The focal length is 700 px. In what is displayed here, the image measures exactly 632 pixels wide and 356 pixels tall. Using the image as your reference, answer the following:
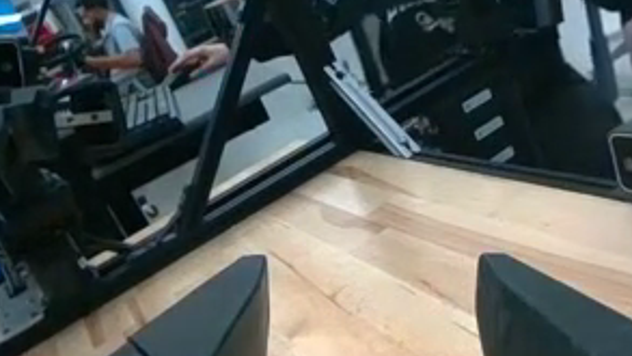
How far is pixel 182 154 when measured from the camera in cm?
110.3

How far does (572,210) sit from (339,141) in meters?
0.369

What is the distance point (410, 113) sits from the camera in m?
0.873

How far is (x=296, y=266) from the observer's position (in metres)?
0.618

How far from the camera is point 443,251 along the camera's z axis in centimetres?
53.1

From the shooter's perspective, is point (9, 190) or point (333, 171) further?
point (333, 171)

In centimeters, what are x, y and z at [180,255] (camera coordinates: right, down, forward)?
(-14.8, 8.4, 76.4)

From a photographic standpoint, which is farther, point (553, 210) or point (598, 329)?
point (553, 210)

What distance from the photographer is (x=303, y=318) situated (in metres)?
0.532

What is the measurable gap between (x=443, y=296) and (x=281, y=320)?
135 mm

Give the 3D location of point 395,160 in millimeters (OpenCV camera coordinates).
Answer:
(86, -19, 754)

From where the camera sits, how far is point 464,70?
0.892 meters

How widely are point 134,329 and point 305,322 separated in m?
0.203

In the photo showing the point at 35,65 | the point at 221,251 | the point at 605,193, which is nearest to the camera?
the point at 605,193

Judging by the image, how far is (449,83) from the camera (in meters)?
0.886

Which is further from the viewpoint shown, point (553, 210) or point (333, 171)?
point (333, 171)

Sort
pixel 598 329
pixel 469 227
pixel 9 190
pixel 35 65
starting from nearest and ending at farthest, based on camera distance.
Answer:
1. pixel 598 329
2. pixel 469 227
3. pixel 35 65
4. pixel 9 190

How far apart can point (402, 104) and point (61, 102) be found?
0.431m

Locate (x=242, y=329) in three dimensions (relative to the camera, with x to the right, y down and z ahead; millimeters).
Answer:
(-9, 18, 83)

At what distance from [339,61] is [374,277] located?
1.105 ft

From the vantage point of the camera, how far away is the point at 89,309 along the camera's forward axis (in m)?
0.730

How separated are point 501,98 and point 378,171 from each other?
0.881 ft

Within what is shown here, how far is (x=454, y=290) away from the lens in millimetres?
476
